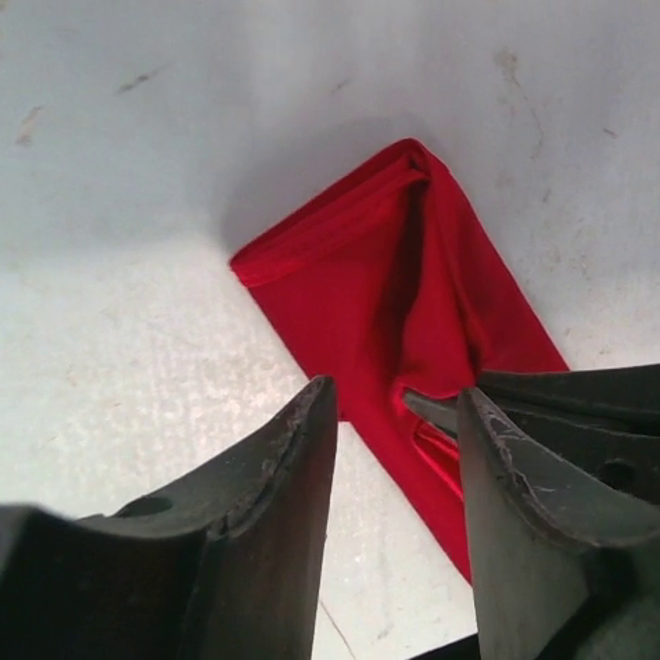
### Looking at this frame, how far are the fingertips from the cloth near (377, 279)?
Around 2.7 inches

